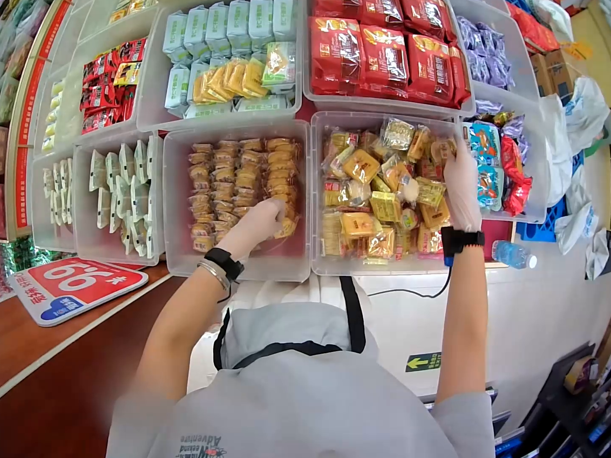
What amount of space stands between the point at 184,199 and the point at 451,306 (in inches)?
22.13

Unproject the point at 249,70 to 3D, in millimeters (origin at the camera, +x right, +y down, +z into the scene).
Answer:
(-98, -282, 392)

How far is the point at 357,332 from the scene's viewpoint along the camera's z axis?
396mm

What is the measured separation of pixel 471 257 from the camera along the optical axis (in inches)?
13.03

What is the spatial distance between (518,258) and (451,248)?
0.340m

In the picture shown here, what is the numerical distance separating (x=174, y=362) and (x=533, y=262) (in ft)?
2.421

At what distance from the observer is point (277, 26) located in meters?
0.369

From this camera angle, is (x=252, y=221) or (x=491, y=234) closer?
(x=252, y=221)

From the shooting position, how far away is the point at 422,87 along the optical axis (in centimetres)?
32.6

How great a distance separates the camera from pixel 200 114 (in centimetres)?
44.2

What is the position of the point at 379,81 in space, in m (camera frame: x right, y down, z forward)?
(0.110, -0.221, 0.333)

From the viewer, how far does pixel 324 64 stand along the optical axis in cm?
31.1

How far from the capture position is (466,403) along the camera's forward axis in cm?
20.5

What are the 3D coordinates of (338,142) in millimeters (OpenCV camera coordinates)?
(64, -167, 483)

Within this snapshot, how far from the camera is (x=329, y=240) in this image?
0.517 metres

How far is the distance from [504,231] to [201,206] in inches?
31.56

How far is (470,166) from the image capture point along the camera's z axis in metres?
0.362

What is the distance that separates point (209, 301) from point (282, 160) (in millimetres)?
325

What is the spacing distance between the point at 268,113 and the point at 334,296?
14.02 inches
